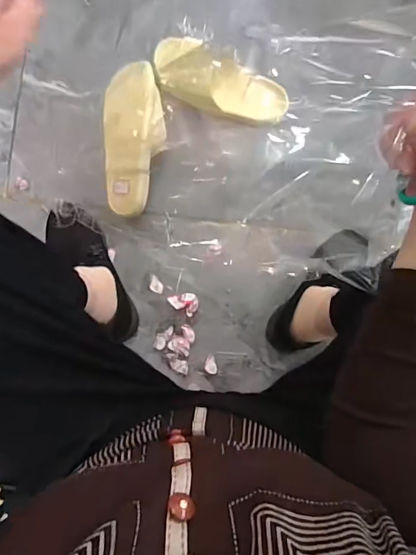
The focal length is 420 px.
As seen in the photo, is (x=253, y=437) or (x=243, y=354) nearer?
(x=253, y=437)

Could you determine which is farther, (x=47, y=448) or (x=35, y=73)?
(x=35, y=73)

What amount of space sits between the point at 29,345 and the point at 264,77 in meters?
0.614

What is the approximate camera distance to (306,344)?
2.143 ft

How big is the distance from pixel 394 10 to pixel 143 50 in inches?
19.78

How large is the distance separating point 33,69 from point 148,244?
37.6cm

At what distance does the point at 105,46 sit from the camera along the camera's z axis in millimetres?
794

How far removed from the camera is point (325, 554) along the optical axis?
0.649ft

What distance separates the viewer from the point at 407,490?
295 mm

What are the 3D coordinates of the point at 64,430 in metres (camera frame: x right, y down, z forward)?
(-0.135, 0.145, 0.420)

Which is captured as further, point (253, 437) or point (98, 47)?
point (98, 47)

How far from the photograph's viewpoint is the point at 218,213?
0.785m

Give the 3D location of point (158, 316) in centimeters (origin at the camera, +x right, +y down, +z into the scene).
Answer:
(-8.6, 6.8, 76.9)

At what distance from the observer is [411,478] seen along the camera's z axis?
0.974 ft

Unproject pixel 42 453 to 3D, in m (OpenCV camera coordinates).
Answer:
(-0.149, 0.160, 0.406)

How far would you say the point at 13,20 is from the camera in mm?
333

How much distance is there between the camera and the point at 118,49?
2.614ft

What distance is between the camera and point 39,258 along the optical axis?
450 millimetres

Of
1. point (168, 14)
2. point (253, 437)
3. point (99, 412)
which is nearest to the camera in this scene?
point (253, 437)

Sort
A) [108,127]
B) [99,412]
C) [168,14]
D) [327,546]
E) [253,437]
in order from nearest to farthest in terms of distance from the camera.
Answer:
[327,546], [253,437], [99,412], [108,127], [168,14]

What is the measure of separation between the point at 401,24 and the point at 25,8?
2.490 feet

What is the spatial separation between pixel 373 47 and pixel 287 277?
0.430 m

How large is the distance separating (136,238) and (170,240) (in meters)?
0.059
